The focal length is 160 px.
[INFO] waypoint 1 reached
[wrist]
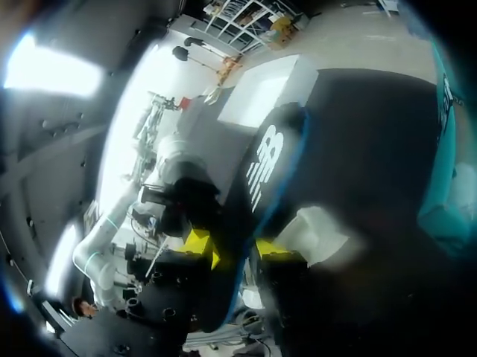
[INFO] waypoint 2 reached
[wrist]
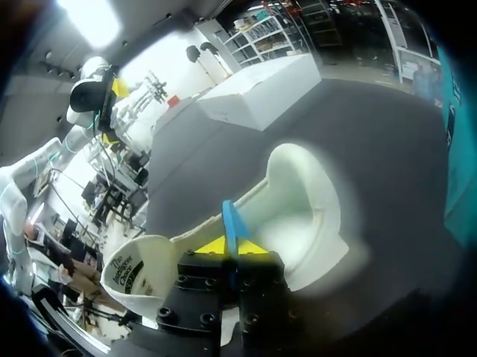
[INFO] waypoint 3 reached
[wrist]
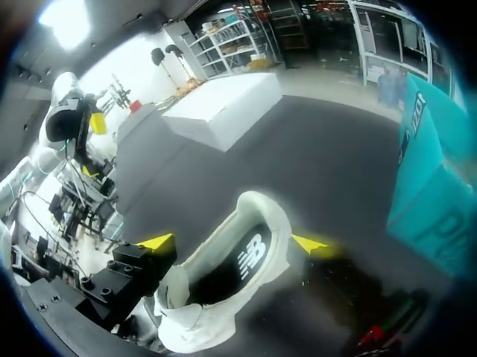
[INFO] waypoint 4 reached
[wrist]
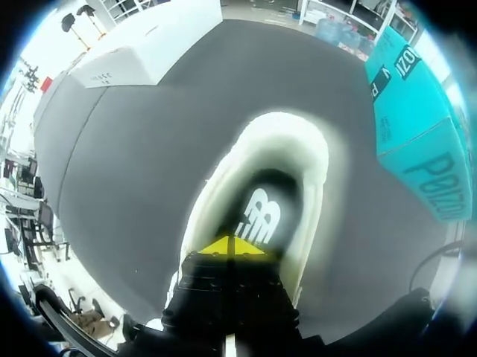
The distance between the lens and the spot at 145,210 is 0.181 meters.
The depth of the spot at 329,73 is 0.197 meters.
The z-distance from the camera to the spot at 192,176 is 0.183 meters.
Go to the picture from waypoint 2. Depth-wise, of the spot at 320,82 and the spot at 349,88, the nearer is the spot at 349,88.
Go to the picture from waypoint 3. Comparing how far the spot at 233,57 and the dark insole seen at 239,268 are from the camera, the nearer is the dark insole seen at 239,268.
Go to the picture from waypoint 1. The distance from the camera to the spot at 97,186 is 3.647 meters.
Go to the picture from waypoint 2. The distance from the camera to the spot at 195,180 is 0.370 meters.
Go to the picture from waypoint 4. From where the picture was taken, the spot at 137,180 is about 0.190 meters away.
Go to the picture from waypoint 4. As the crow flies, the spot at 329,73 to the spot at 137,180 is 0.364 meters.
